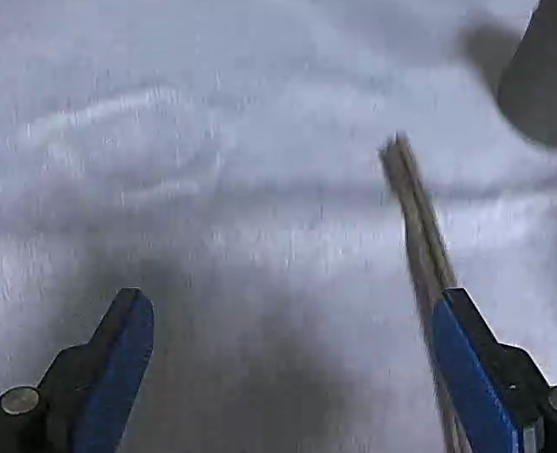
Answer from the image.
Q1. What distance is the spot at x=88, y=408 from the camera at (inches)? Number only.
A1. 3.1

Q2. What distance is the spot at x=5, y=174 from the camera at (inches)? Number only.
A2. 10.8

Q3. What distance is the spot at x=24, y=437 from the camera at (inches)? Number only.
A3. 2.8

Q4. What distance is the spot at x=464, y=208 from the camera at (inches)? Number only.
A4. 11.4

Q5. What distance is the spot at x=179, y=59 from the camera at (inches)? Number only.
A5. 13.0

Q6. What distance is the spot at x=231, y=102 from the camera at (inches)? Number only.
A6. 12.4

